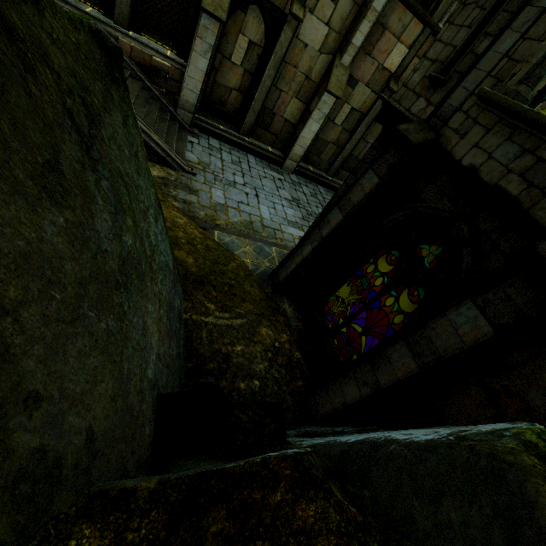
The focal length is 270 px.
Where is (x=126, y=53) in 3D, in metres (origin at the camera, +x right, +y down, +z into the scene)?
(-5.87, -8.81, 10.95)

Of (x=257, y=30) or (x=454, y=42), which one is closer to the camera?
(x=454, y=42)

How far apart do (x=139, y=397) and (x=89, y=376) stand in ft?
2.45

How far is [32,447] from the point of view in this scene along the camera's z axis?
1.00 meters

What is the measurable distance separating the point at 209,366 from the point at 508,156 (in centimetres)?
606

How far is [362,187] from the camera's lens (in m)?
6.23

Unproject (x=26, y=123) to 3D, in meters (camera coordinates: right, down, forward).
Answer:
(-1.04, -0.63, 1.15)

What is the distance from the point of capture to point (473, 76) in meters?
4.89

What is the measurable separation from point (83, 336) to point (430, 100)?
23.8 ft

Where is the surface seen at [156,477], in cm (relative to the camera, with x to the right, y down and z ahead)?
(-52, 90, 121)

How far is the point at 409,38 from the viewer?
13.0 metres

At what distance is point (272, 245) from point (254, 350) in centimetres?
503

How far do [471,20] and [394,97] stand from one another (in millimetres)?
1740

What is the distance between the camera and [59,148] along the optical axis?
4.44 feet

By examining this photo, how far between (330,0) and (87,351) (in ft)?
52.5

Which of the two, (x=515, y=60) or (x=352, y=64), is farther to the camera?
(x=352, y=64)

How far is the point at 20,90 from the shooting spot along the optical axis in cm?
115

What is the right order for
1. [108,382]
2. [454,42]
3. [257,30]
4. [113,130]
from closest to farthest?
1. [108,382]
2. [113,130]
3. [454,42]
4. [257,30]

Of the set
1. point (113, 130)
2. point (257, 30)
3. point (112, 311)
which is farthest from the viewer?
point (257, 30)

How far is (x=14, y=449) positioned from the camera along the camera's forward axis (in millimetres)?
929

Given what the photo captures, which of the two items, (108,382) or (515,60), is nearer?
(108,382)

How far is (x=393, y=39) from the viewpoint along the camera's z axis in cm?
1291

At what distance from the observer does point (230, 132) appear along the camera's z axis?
14156 millimetres
